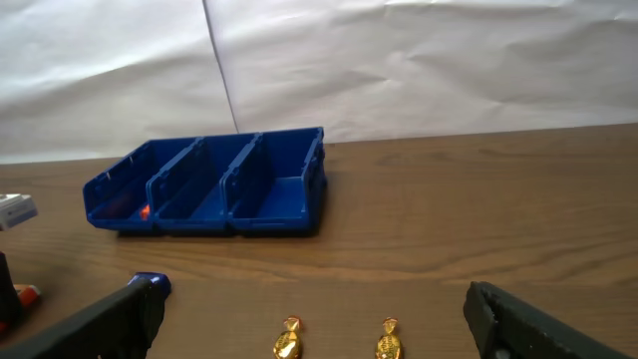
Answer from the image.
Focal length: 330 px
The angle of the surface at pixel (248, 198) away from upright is 5°.
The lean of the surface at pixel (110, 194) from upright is 4°.
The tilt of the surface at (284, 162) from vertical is 10°.
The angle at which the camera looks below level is 30°.
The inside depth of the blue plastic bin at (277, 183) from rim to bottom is 0.077 m.
